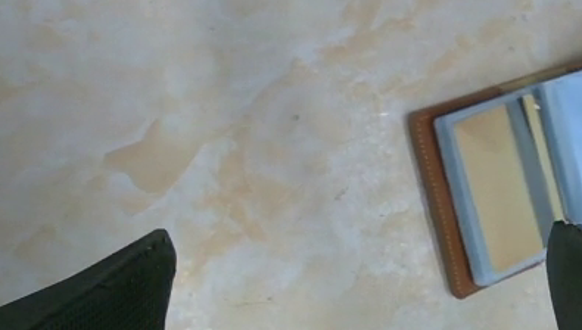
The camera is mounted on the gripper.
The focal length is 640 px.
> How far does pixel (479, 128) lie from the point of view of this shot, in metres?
0.324
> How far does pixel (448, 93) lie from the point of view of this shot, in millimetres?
333
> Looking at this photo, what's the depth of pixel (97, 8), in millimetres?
288
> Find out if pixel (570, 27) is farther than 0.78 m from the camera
No
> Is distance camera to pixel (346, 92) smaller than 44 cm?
Yes
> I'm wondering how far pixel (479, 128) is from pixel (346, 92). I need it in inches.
2.9
